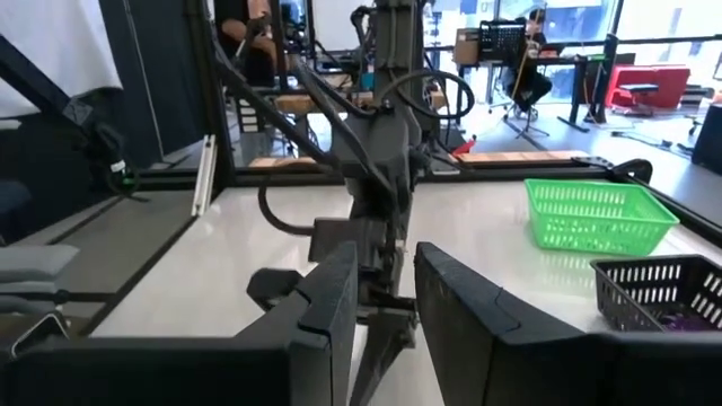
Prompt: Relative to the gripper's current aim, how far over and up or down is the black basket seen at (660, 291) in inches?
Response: right by 11.2, then down by 6.1

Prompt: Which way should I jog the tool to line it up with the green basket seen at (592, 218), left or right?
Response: right

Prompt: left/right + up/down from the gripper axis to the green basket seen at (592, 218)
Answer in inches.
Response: right by 10.5, then down by 4.6

